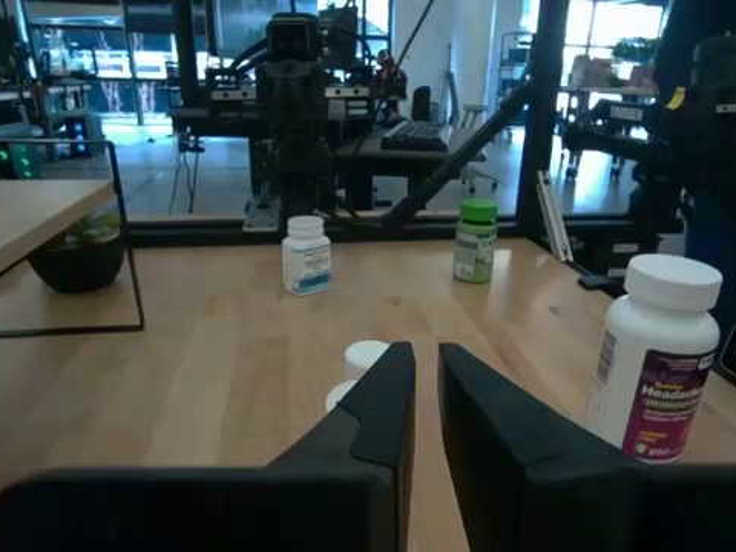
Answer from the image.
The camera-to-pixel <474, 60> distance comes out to 377 centimeters.
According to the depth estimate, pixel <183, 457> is 33 centimeters from the camera.
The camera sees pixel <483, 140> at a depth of 73 centimeters.
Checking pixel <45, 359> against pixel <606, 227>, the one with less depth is pixel <45, 359>.
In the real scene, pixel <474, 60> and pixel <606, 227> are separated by 340 centimeters, point to point.
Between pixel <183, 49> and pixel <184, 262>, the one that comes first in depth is pixel <184, 262>.
